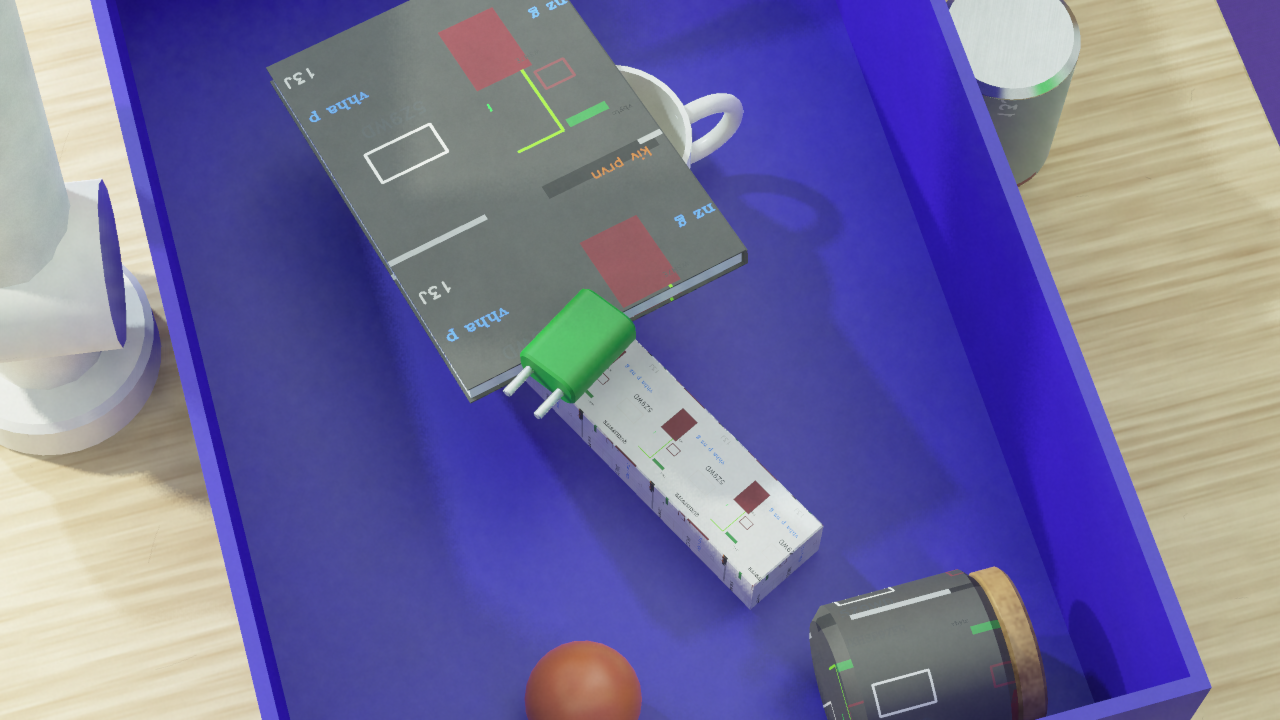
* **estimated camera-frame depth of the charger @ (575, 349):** 1.30 m
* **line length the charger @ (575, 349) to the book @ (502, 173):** 0.12 m
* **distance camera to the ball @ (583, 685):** 1.31 m
